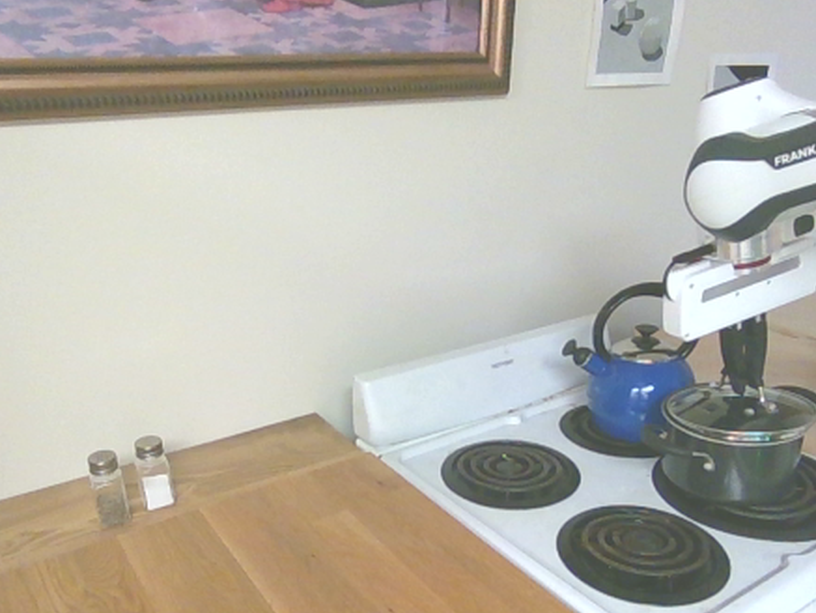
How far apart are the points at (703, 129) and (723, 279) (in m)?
0.160
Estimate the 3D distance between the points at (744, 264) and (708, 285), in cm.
4.4
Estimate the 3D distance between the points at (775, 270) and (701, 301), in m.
0.102
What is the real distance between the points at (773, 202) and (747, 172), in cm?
3.4
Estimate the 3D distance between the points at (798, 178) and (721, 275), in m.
0.209
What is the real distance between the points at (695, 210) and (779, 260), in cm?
20.4
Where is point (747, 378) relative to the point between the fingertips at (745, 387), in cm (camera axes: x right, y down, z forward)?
-0.7, -1.1, -1.9
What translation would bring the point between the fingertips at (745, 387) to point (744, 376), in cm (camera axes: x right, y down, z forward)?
-1.3, -1.3, -2.1
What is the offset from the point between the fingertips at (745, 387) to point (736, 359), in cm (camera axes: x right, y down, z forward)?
-2.5, -3.2, -2.8
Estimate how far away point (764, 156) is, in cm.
63.0
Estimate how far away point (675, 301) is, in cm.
81.7
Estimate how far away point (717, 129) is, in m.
0.756
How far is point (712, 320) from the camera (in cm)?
83.0
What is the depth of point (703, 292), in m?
0.818
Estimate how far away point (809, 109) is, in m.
0.699
